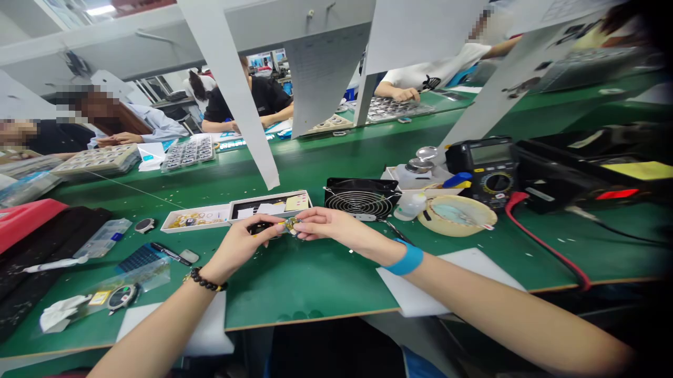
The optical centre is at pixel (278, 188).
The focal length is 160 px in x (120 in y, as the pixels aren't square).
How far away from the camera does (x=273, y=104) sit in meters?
0.911

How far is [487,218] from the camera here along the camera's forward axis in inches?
11.03

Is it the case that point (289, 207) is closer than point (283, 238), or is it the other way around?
point (283, 238)

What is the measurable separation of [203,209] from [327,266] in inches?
14.03

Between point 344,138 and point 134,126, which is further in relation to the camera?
point 134,126

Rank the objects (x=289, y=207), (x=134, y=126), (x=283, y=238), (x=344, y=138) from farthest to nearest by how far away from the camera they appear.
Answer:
1. (x=134, y=126)
2. (x=344, y=138)
3. (x=289, y=207)
4. (x=283, y=238)

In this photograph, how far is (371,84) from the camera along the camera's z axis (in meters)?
0.583

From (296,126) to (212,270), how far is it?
1.478ft

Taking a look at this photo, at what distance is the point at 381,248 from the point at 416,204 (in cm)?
15.5

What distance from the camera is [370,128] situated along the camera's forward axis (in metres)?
0.731

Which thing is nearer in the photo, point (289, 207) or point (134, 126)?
point (289, 207)

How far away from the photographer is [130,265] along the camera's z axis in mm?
368

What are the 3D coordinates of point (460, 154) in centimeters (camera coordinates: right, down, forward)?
(34.1, -8.4, 30.8)

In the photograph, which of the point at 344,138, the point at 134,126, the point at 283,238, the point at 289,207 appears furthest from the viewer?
the point at 134,126

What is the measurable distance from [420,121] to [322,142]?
1.391 feet

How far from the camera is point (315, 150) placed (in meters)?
0.736

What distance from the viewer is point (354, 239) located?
0.228m

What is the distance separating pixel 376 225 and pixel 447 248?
0.376 feet

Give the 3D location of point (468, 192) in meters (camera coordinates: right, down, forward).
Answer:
(0.366, 0.011, 0.316)

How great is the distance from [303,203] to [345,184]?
0.121 m

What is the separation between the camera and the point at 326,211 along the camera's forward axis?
28.7cm

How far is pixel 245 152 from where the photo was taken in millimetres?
738

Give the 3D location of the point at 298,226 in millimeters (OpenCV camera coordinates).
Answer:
(32, 83, 271)
